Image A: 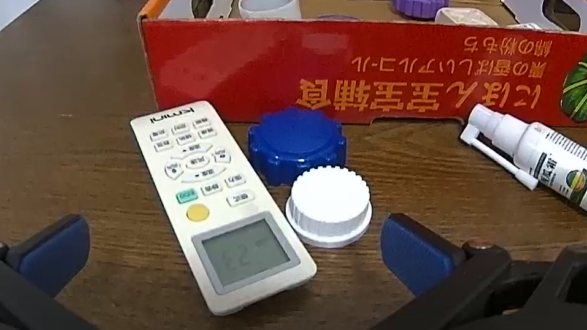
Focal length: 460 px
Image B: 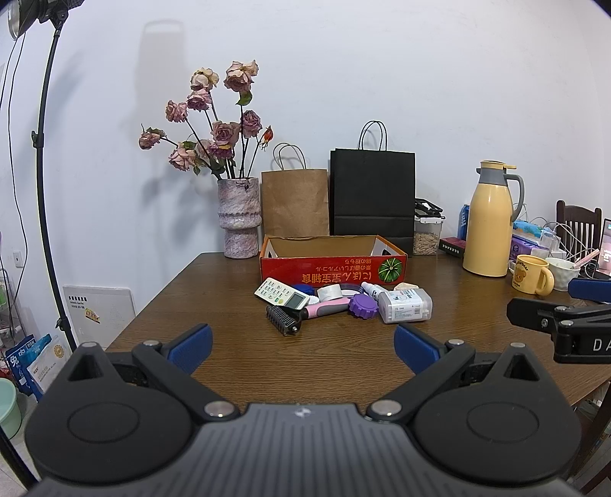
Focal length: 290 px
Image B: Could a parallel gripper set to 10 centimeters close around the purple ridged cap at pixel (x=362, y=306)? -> Yes.
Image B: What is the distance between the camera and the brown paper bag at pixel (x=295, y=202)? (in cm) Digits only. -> 86.8
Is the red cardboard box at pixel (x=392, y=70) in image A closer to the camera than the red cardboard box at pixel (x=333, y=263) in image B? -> Yes.
